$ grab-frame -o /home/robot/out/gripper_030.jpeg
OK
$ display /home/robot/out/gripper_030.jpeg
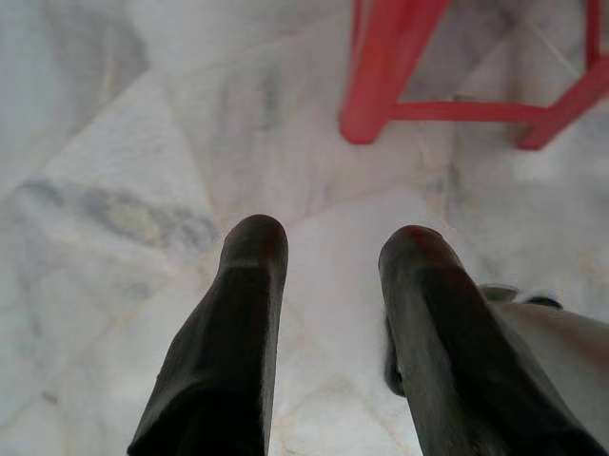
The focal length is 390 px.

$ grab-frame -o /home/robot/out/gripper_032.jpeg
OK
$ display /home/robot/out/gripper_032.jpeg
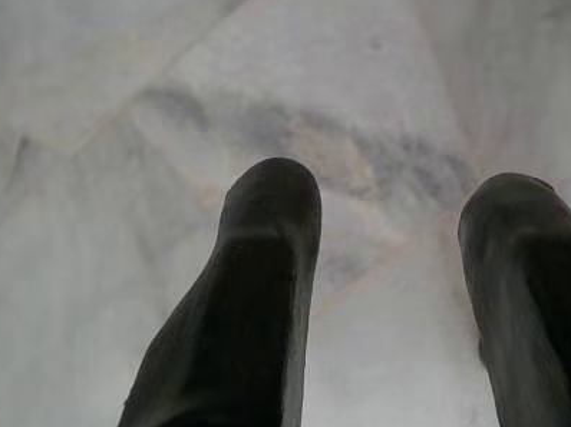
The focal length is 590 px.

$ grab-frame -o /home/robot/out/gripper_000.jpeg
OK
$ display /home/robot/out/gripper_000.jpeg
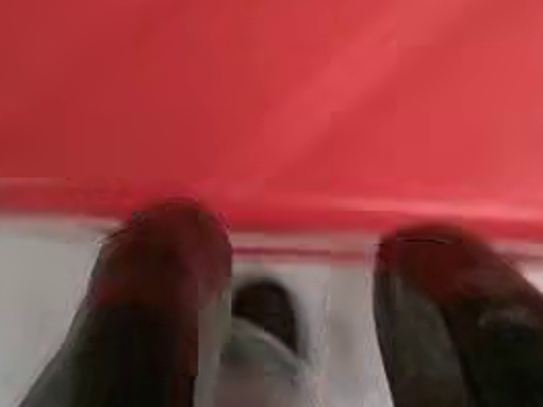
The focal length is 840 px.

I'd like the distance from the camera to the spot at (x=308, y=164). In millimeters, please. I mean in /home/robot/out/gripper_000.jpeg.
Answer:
197 mm
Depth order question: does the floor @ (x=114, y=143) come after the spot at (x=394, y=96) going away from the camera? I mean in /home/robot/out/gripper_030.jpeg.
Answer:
Yes
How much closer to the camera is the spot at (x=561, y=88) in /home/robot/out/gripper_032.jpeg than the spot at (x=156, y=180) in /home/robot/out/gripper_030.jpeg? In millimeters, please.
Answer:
90 mm
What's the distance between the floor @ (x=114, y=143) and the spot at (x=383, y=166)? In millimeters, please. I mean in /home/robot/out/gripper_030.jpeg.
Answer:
483 mm
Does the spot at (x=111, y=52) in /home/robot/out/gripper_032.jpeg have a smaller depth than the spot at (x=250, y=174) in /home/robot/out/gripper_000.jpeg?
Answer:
No
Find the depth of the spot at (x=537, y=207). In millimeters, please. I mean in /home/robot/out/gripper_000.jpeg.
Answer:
196 mm
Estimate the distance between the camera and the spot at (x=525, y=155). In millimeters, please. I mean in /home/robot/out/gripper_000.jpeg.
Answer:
195 mm
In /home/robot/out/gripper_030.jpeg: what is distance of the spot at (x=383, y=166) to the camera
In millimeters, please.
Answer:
645 mm
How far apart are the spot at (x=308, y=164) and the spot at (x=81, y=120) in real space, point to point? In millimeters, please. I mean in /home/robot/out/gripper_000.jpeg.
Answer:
56 mm
